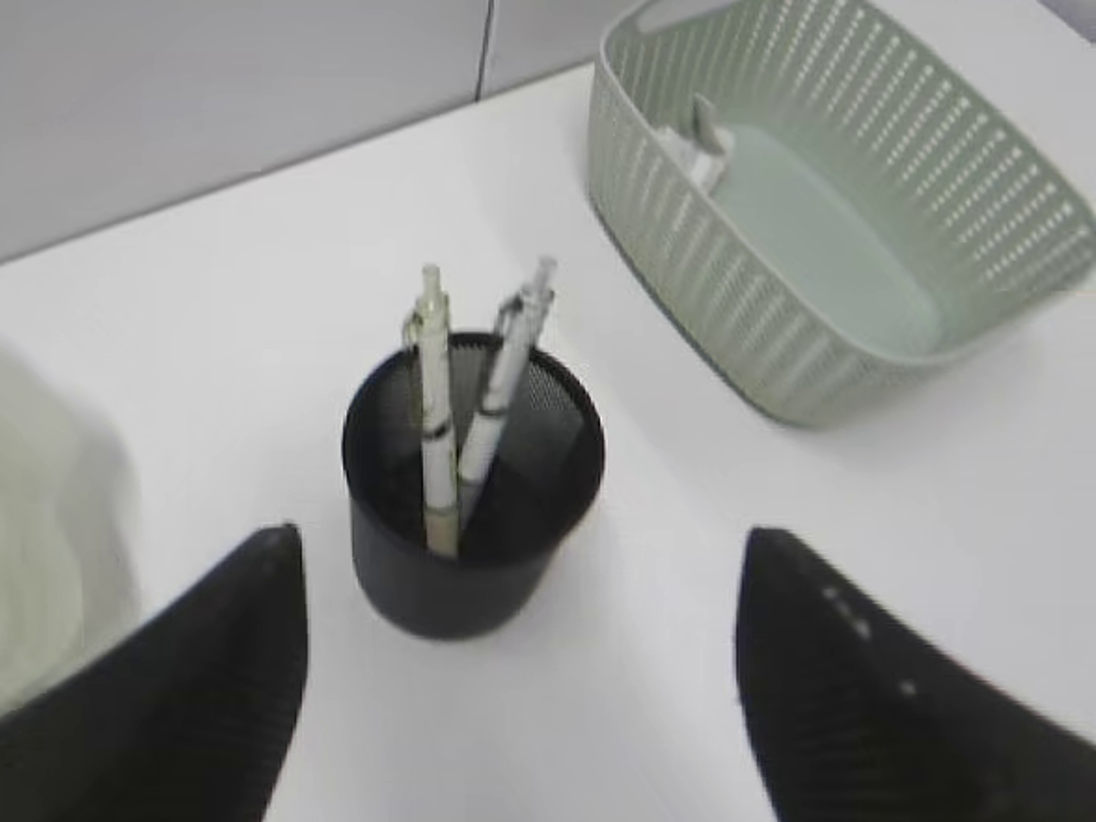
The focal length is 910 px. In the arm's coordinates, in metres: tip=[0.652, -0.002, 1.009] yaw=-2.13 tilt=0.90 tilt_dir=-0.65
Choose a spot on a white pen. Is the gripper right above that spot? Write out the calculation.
White pen: pixel (522, 315)
Spot straight below the gripper: (427, 786)
Error right in the image ~ 0.018 m
Error up in the image ~ 0.122 m
Image right, in the arm's axes = (cos(yaw), sin(yaw)) = (cos(-2.13), sin(-2.13)) = (-0.531, -0.848)
Image up, in the arm's axes = (-sin(yaw), cos(yaw)) = (0.848, -0.531)
Move = error right * image right + error up * image up = 0.018 * (-0.531, -0.848) + 0.122 * (0.848, -0.531) = (0.094, -0.080) m
Goal = tip + move = (0.652, -0.002) + (0.094, -0.080) = (0.746, -0.082) m
Length of the move = sqrt(0.094**2 + (-0.080)**2) = 0.123 m
Lined up (within 0.02 m)? 0.123 >= 0.02, so no
